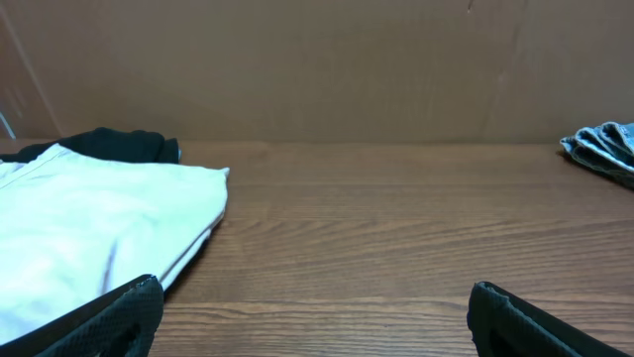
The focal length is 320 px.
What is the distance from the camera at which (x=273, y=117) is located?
0.587 m

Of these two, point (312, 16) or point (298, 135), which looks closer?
point (312, 16)

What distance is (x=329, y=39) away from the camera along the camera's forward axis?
1.699 ft

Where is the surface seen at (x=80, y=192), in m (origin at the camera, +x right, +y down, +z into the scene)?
(-0.287, 0.016, 0.384)

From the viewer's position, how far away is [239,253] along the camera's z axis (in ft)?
1.143

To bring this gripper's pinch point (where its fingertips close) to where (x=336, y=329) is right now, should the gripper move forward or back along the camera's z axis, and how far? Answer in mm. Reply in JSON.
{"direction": "forward", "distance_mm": 178}

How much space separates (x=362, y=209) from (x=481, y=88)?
0.354 meters

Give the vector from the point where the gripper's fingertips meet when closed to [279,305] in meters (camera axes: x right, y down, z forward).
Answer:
(-0.034, 0.081, 0.197)

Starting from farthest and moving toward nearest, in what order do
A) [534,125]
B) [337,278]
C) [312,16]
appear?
[534,125]
[312,16]
[337,278]

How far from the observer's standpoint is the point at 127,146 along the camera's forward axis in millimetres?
501

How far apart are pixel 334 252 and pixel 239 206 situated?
14.8 cm

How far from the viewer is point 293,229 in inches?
15.26

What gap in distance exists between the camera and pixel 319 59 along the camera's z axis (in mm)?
535

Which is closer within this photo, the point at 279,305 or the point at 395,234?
the point at 279,305

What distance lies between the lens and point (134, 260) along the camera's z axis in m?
0.284

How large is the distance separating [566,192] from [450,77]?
26.0 cm

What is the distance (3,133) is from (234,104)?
0.432 meters

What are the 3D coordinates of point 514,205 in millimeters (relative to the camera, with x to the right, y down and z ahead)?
(276, 36, 449)

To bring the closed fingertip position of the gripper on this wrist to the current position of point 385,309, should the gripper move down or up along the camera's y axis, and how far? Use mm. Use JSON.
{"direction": "down", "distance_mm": 85}

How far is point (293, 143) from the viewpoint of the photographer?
610 mm

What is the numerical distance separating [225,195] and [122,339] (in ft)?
1.098

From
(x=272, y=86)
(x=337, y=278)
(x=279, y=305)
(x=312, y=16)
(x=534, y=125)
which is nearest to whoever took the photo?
(x=279, y=305)

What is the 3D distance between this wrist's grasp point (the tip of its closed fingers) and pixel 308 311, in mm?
210

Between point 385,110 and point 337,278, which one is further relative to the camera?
point 385,110

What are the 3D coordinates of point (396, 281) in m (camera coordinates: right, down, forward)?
(0.078, 0.101, 0.322)

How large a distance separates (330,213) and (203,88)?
12.70 inches

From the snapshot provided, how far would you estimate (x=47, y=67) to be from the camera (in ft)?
1.728
